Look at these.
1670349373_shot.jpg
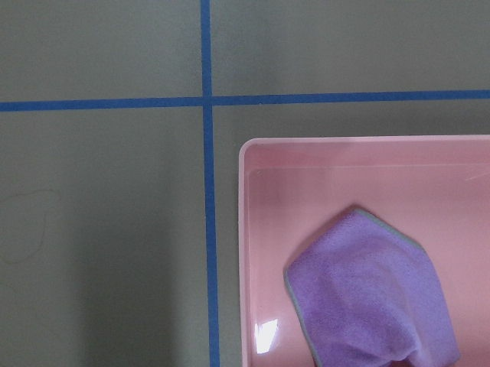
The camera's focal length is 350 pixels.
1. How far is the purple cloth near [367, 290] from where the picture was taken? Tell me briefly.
About 34.1 cm.
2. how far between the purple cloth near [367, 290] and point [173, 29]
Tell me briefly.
Around 33.8 cm, point to point.
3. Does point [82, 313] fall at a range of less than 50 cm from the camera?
yes
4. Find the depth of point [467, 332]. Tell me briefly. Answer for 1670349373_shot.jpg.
It's 37.0 cm away.
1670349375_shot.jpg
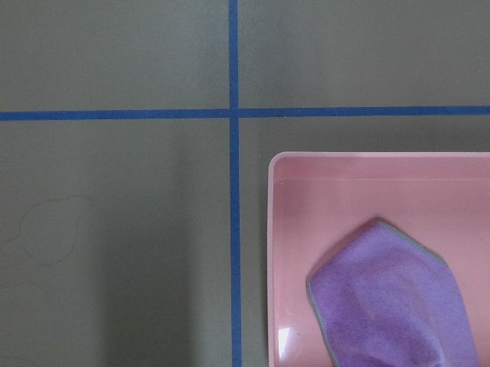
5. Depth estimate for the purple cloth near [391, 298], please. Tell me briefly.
Maybe 35.3 cm.
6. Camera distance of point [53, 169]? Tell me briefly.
I'd estimate 38.5 cm.
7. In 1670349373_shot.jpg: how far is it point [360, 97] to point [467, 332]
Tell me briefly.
Looks like 27.5 cm.
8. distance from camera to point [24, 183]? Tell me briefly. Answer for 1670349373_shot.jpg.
Close to 36.6 cm.
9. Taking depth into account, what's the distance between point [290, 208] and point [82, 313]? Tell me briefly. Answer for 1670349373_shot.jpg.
They're about 23.7 cm apart.
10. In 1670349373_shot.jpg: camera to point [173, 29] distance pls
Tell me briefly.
Somewhere near 38.7 cm.
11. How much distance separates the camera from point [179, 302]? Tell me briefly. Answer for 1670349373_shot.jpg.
Somewhere near 36.2 cm.
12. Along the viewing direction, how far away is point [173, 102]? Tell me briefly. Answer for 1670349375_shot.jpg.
Maybe 39.4 cm.
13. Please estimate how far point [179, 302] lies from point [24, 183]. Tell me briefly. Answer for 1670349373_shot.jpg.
approx 20.2 cm
